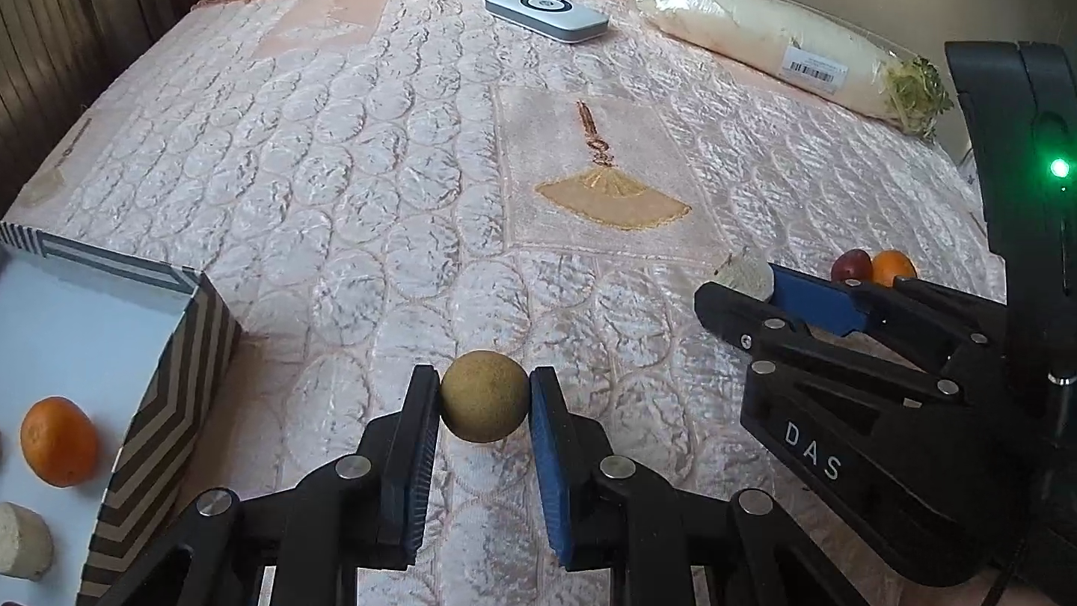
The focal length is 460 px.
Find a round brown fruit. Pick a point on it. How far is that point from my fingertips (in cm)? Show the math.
Where the fingertips would meet: at (479, 393), depth ≈ 13.1 cm
Round brown fruit: at (485, 407), depth ≈ 11.0 cm
Forward = object depth - fingertip depth = 11.0 - 13.1 = -2.1 cm
Right of the fingertips ≈ 0.1 cm
Down from the fingertips ≈ -0.2 cm
Total distance = √(forward² + right² + down²) = √((-2.1)² + 0.1² + (-0.2)²) = 2.1 cm
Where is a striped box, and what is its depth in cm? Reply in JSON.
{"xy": [173, 383], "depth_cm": 11.8}
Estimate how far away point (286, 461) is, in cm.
13.2
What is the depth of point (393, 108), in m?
0.25
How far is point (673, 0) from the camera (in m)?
0.30
